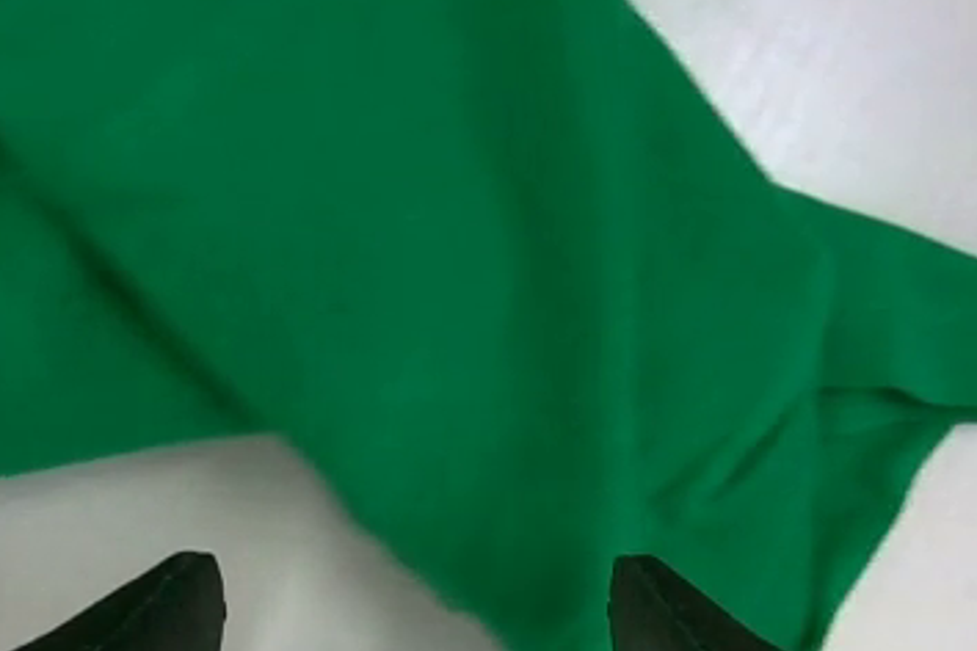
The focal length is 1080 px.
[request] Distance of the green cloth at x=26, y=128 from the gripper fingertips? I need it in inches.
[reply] About 3.6in
